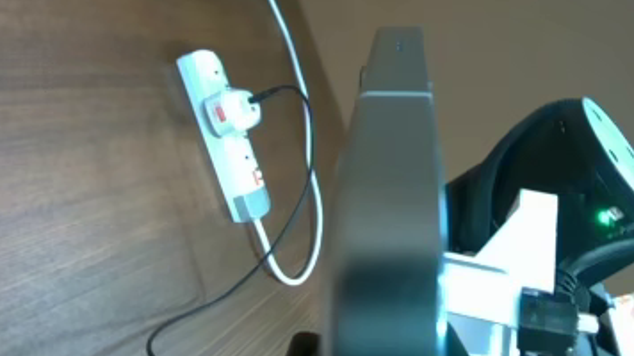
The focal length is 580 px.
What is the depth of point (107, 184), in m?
0.506
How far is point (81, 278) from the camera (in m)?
0.450
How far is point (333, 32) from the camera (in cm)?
102.1
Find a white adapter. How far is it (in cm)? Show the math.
Location: (227, 116)
Opposite edges: (206, 50), (261, 215)
Apparent size = √((261 - 206)² + (215 - 50)²) = 174 px
Physical size ≈ 20.2 cm
Distance = focal length × physical size / apparent size = 580 × 20.2 / 174 = 67.3 cm
